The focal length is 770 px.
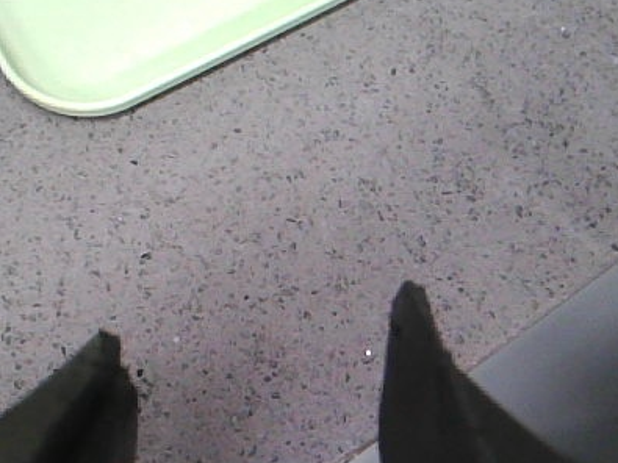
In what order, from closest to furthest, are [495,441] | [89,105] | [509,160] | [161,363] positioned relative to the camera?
1. [495,441]
2. [161,363]
3. [89,105]
4. [509,160]

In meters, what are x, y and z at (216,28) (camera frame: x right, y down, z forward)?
(-0.038, -0.083, 0.312)

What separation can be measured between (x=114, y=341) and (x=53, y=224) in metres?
0.177

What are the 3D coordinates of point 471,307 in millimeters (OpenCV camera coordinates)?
(59, 28, 285)

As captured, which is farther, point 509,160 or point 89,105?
point 509,160

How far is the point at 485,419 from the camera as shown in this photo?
95 millimetres

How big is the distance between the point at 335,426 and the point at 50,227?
0.124 m

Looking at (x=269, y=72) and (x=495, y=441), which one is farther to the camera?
(x=269, y=72)

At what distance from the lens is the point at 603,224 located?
0.303 metres

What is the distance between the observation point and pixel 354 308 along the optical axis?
279mm

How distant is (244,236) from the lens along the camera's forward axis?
0.284m

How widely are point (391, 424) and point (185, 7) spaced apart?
0.234 metres

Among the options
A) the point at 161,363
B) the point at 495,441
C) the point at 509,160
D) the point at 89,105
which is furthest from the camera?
the point at 509,160

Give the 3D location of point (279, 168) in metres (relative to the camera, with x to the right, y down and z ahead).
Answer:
(-0.012, -0.025, 0.296)

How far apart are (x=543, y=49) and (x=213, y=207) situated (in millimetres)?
157

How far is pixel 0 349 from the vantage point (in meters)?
0.259

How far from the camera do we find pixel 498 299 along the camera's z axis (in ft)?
0.942

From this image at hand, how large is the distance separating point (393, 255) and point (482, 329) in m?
0.041

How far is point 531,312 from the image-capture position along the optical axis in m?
0.287

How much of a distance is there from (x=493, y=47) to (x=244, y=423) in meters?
0.186

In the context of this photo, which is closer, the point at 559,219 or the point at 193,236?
the point at 193,236

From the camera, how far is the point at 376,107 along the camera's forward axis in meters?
0.311

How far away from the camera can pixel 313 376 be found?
0.882ft
